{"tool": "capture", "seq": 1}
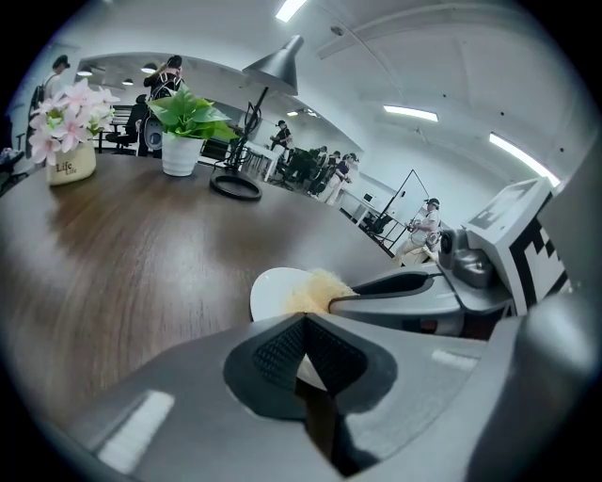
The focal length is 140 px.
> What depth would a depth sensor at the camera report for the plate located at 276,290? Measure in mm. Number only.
150
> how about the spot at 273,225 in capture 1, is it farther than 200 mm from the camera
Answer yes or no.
yes
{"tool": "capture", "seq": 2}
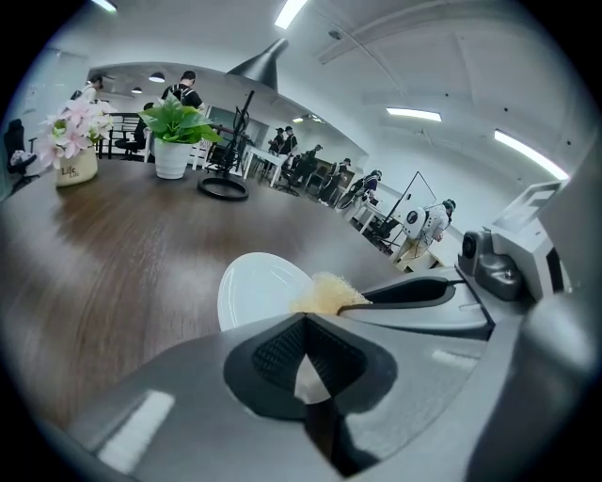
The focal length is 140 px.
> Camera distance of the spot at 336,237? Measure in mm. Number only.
414
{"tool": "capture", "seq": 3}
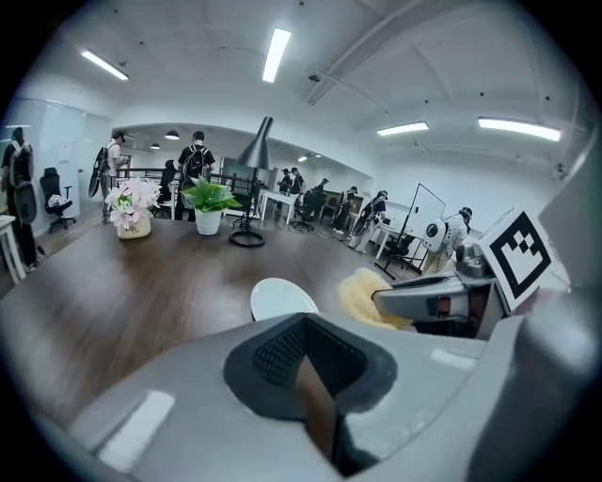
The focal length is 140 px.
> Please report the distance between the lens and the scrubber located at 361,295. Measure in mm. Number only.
157
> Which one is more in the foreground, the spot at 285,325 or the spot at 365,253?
spot at 285,325
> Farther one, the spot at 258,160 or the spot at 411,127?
spot at 411,127
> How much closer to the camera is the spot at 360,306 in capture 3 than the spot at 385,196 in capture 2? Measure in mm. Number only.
3381
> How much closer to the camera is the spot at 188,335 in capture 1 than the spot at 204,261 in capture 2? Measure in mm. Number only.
74
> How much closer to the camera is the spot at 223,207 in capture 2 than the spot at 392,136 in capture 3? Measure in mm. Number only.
2665
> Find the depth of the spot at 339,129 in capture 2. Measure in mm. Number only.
3093
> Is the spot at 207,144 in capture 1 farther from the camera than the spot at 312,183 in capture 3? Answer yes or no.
no
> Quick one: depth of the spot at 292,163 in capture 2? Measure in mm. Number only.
3429
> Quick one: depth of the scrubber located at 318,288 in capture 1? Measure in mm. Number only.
127
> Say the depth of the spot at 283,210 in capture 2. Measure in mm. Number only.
407
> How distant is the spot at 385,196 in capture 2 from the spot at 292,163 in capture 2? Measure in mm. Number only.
2684
